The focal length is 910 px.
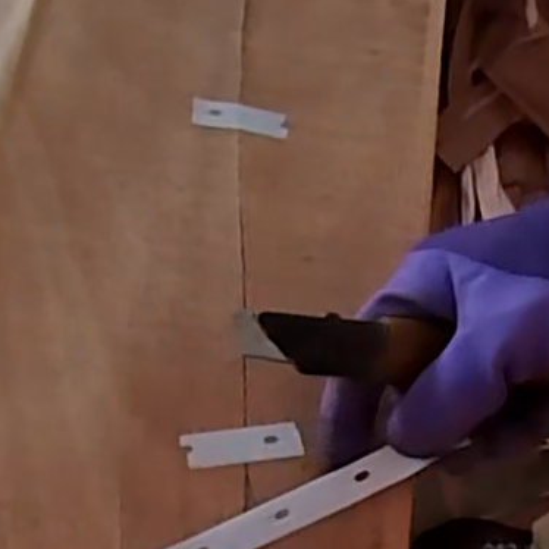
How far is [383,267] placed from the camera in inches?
15.52

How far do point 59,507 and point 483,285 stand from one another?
0.572 ft

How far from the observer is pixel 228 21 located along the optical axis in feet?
1.435

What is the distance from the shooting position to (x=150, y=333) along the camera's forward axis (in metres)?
0.368

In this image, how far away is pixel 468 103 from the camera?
4.562 feet

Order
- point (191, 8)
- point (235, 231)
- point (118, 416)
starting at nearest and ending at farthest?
point (118, 416)
point (235, 231)
point (191, 8)

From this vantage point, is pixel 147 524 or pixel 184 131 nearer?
pixel 147 524

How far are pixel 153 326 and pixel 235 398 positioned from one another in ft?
0.147

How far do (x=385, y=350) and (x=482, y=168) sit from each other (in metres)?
1.084

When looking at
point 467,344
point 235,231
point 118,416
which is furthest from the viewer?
point 235,231

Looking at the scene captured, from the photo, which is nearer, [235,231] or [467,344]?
[467,344]

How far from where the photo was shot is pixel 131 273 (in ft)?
1.251

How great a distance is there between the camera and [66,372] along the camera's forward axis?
360 mm

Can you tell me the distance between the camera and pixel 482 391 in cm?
31.5

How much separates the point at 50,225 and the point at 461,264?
0.177 m

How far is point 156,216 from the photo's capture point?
0.394 metres

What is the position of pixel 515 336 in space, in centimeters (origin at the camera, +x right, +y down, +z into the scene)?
(7.8, 2.0, 30.1)

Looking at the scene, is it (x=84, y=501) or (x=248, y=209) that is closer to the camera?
(x=84, y=501)

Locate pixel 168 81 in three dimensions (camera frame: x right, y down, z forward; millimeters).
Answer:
(-49, -89, 422)

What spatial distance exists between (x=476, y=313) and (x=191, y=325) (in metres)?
0.119

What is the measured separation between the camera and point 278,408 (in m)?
0.362

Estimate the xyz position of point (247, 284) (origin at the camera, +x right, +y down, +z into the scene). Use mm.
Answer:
(-12, 4, 382)

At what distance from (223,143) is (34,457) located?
16.2cm
